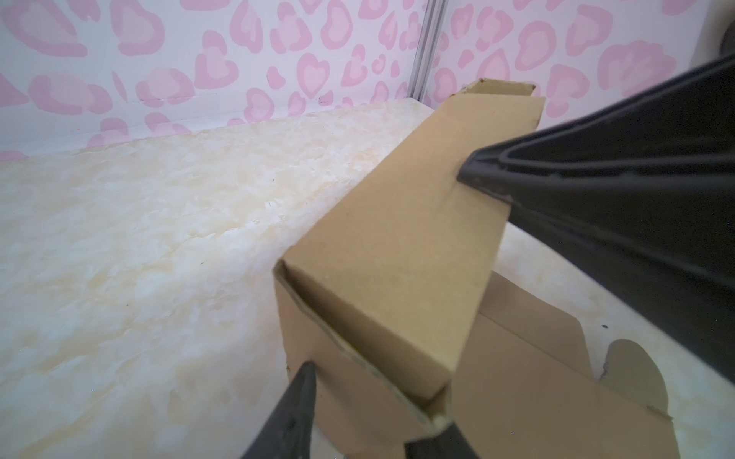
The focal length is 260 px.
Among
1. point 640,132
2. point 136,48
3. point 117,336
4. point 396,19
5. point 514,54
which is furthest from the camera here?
point 396,19

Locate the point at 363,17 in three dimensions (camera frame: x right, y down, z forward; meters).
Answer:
(0.008, -0.392, 0.508)

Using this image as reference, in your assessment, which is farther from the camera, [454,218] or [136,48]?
[136,48]

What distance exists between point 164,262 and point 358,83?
51.4cm

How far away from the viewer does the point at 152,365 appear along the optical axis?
188mm

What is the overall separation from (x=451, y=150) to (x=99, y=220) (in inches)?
13.87

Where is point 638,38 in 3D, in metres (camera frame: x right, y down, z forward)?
(0.421, -0.269, 0.387)

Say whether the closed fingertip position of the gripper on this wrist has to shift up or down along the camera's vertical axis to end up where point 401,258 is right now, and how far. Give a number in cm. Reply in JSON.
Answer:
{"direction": "up", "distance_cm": 4.2}

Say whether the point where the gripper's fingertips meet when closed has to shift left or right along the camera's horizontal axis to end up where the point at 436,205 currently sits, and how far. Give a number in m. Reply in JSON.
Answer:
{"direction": "right", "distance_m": 0.027}

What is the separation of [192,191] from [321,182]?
0.162 meters

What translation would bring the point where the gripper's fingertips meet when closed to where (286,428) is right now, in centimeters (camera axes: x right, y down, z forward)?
(-1.8, -0.3, -3.1)

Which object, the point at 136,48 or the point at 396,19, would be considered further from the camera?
the point at 396,19

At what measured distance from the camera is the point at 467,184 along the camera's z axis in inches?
3.75

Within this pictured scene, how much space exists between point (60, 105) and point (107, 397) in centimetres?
38.1

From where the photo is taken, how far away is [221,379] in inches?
7.37

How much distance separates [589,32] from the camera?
1.391ft

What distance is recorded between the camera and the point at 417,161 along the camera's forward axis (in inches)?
4.25

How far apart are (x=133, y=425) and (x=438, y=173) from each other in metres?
0.232

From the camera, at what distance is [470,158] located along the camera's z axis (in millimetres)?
96

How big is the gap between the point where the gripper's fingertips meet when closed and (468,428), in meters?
0.145

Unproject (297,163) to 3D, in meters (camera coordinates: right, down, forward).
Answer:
(-0.095, -0.094, 0.393)

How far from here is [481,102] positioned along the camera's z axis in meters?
0.148

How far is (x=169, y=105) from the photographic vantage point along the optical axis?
0.406 metres

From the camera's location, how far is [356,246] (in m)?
0.077

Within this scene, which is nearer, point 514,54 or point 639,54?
point 639,54

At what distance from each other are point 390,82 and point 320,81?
198 mm

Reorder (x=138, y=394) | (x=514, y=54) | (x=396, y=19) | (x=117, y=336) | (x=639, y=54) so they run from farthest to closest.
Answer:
(x=396, y=19) → (x=514, y=54) → (x=639, y=54) → (x=117, y=336) → (x=138, y=394)
